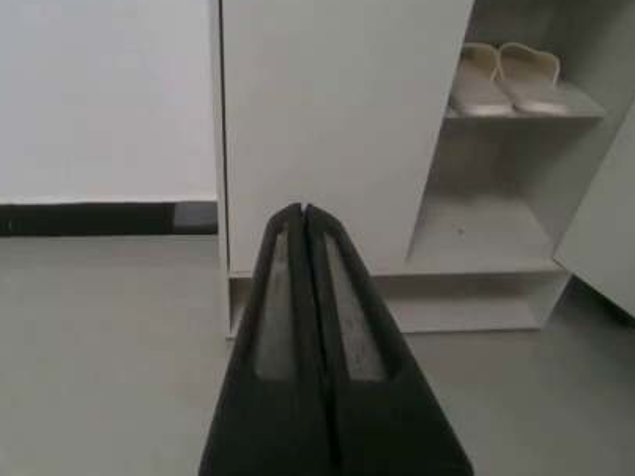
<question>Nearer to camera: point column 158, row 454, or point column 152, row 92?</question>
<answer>Point column 158, row 454</answer>
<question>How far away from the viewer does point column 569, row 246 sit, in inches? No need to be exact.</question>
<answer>25 in</answer>
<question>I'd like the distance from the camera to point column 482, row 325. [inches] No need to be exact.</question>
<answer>28 in</answer>
